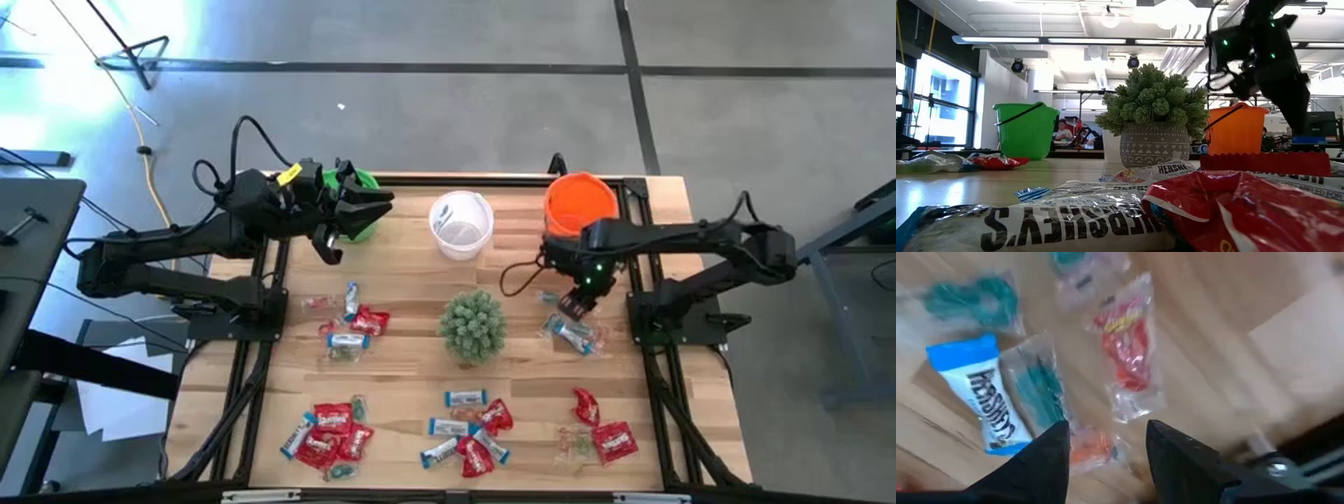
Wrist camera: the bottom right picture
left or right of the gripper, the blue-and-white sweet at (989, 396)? left
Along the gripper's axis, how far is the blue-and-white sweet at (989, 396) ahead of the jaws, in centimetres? 4.5
